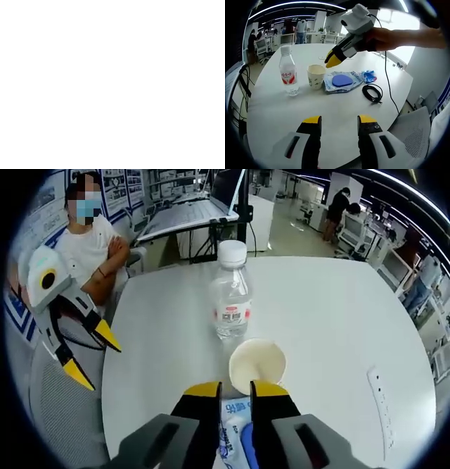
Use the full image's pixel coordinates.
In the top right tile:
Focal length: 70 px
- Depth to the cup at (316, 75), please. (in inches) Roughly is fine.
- 9 in
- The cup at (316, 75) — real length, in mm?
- 98 mm
